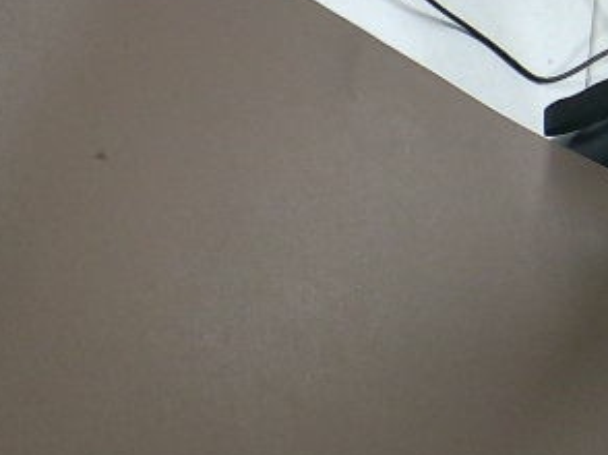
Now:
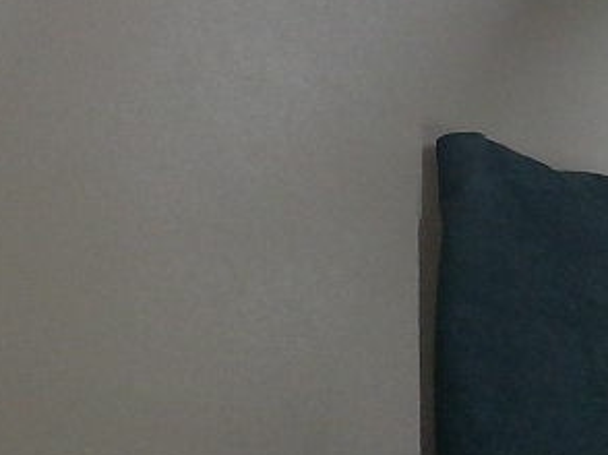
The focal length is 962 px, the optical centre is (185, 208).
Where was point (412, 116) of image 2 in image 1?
out of view
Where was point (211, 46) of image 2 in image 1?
[179, 390]
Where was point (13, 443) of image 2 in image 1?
out of view
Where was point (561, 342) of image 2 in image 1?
out of view
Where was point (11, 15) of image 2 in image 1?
out of view
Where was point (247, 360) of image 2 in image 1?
out of view
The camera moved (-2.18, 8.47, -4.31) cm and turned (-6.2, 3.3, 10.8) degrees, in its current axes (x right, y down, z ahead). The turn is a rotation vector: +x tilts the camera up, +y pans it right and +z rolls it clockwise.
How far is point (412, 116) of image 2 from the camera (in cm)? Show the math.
Same point in image 1: out of view, so can't triangulate
Depth ≈ 37.8 cm
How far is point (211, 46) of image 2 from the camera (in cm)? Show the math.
Same point in image 1: (179, 390)
Lens distortion: small
With the camera's turn undone = (179, 390) rotated by (6.2, -3.3, -10.8) degrees = (148, 288)
Parallax in y = 288 − 46 = 242 px
Pixels from centre = 288 − 208 = 80 px
Depth = (focal length × move down − pixels from centre × move ahead) / parallax = (962 × 8.47 − 80 × (-4.31)) / 242 = (8148.14 − (-344.8)) / 242 = 8492.94 / 242 = 35.1 cm
